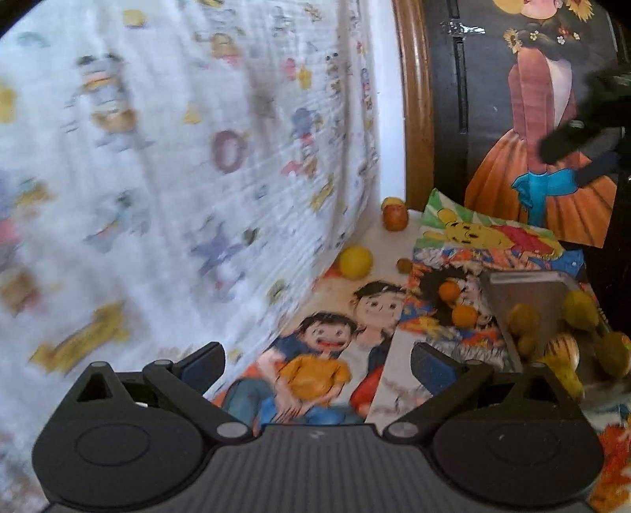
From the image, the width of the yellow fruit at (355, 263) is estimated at 58 mm.
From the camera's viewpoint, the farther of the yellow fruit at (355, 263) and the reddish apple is the reddish apple.
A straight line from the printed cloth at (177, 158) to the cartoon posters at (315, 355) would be 261 mm long.
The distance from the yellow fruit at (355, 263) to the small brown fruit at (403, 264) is 89 mm.
